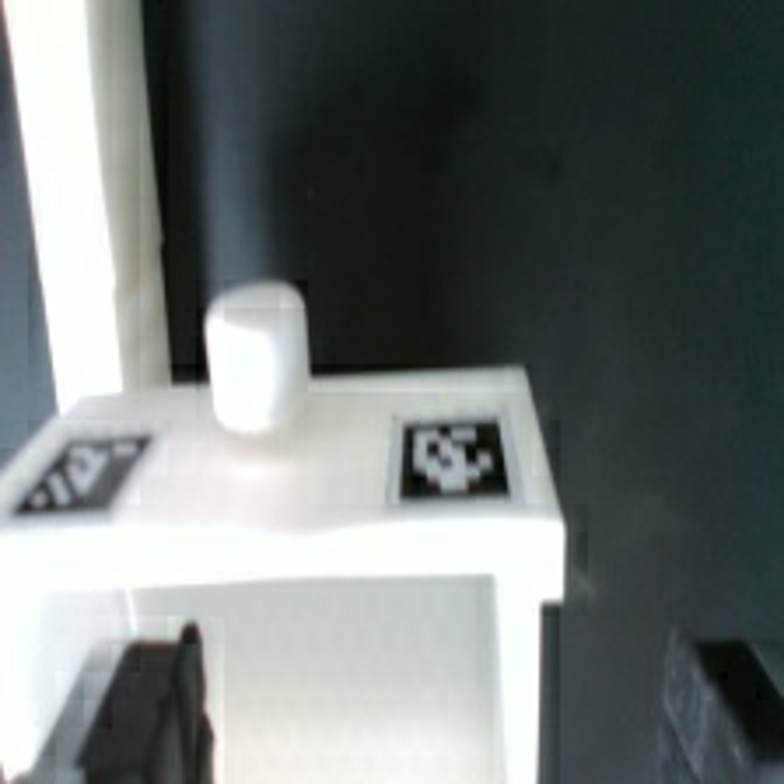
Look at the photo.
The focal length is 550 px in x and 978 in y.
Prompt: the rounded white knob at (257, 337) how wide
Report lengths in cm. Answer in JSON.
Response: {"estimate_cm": 1.8}

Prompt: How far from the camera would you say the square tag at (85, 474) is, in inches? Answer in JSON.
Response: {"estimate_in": 4.5}

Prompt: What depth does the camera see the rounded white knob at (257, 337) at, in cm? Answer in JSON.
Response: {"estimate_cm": 10.0}

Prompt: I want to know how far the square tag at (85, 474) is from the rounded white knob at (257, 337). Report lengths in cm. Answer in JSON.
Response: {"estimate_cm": 4.4}

